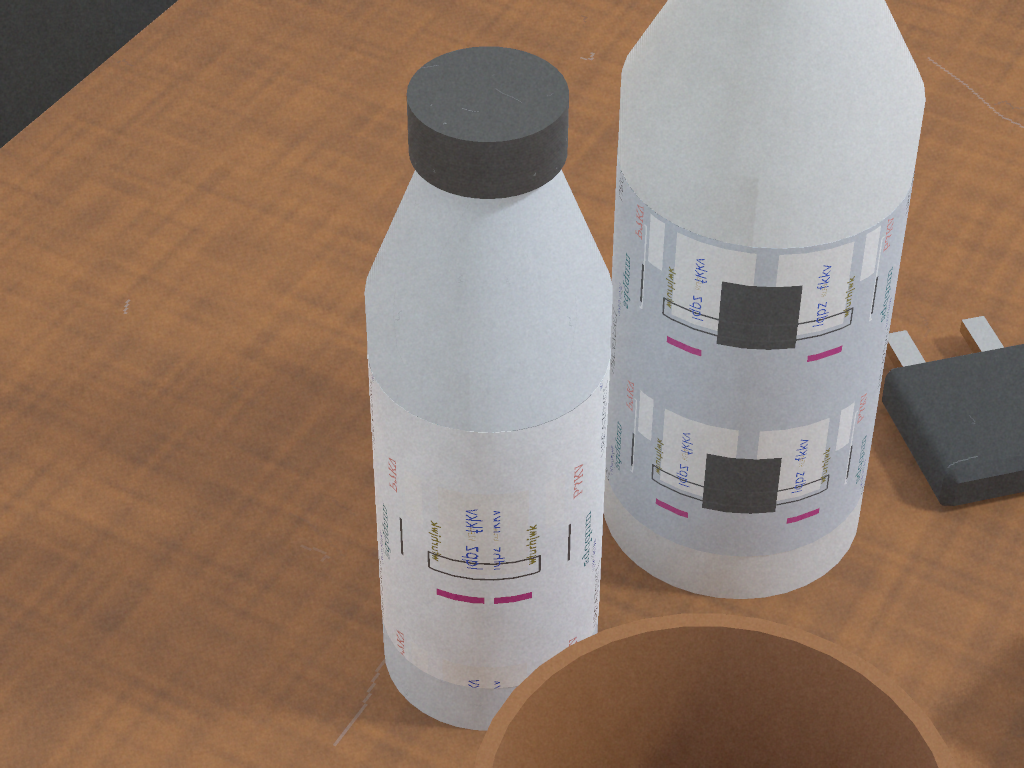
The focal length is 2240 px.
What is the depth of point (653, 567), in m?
0.534
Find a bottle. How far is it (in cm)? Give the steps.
Location: (487, 390)
Endpoints: (369, 388), (608, 388)
Size in pixels = 608 - 369 = 239 px
Physical size ≈ 4.8 cm
Depth = focal length × physical size / size in pixels = 2240 × 4.8 / 239 = 45.0 cm
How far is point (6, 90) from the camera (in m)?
1.656
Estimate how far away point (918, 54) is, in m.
0.695
